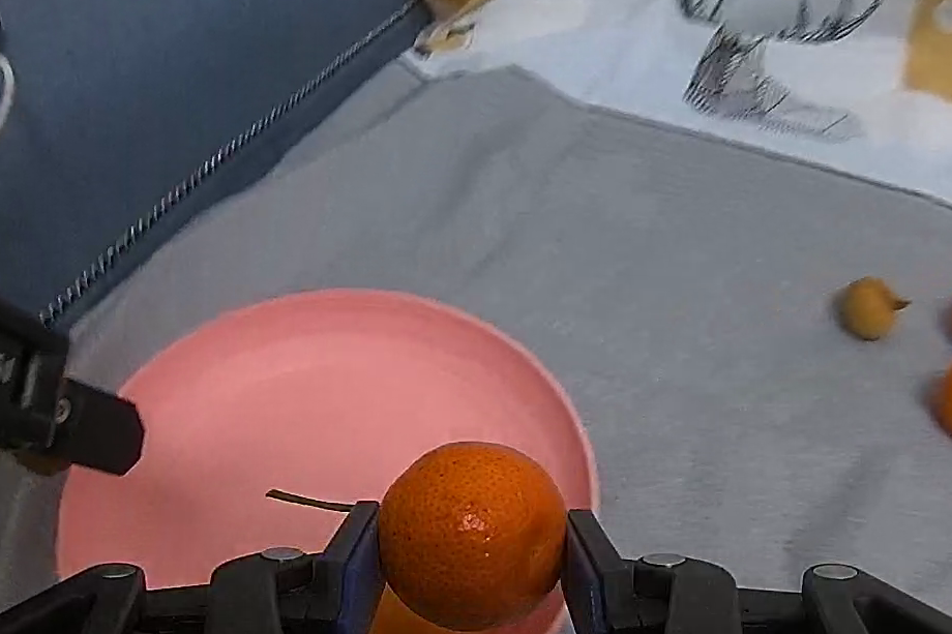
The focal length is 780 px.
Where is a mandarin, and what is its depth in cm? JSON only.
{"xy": [474, 519], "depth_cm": 12.3}
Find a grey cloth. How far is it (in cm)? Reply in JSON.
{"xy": [670, 272], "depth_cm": 37.3}
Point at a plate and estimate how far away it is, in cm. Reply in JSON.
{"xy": [307, 393], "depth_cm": 31.8}
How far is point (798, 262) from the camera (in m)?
0.375
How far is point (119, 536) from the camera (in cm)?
26.4
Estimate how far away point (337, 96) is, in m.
0.495
